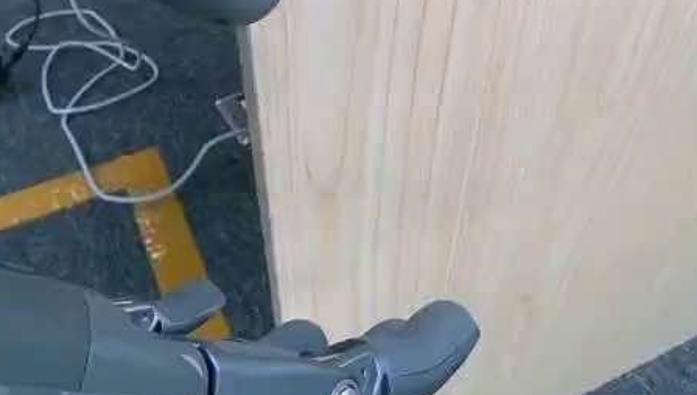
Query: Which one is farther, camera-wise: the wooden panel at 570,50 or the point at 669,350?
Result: The point at 669,350
